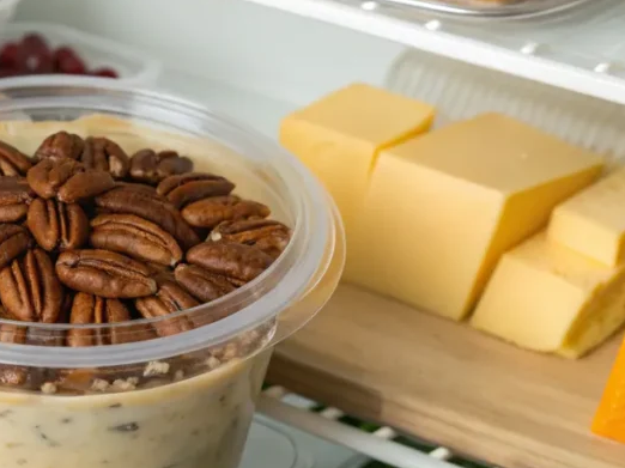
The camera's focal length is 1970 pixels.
When the plastic food storage container near column 26, row 430 and point column 442, row 254 are compared by camera distance, the farther is point column 442, row 254.
distance from point column 392, row 111 to the pile of pecans near column 61, row 235 is roughly 161 millimetres
From where the picture was taken, point column 88, row 442 is about 511 millimetres away.
